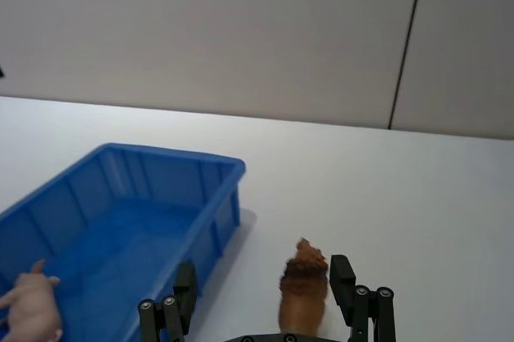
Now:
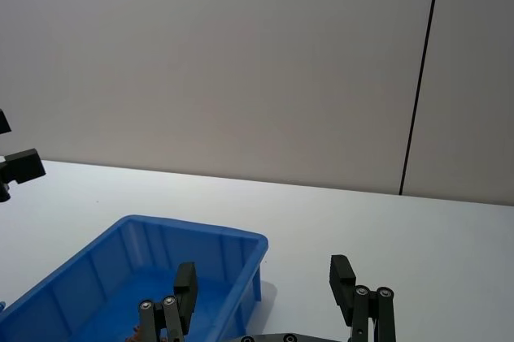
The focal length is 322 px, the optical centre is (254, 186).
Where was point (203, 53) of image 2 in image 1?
out of view
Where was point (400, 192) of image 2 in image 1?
[389, 126]
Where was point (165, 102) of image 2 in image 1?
[145, 30]
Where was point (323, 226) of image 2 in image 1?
[307, 158]
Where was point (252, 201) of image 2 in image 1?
[238, 135]
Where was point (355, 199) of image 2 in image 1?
[342, 133]
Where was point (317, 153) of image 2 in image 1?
[305, 86]
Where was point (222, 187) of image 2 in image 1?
[208, 122]
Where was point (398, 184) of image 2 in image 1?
[387, 119]
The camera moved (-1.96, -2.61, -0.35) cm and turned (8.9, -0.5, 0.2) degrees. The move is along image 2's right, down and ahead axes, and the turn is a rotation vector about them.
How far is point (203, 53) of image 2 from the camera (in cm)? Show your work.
Match in image 1: out of view, so can't triangulate
Depth ≈ 53.1 cm
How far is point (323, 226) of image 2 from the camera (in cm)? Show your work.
Match in image 1: (307, 158)
Lens distortion: small
Corrected for the turn = (307, 158) rotated by (-8.9, 0.5, -0.2) degrees = (310, 208)
Shift in y = 208 − 226 = -18 px
Pixels from centre = 208 − 186 = 22 px
Depth = (focal length × move down − pixels from centre × move ahead) / shift = (322 × (-2.61) − 22 × (-0.35)) / (-18) = (-840.42 − (-7.7)) / (-18) = -832.72 / (-18) = 46.3 cm
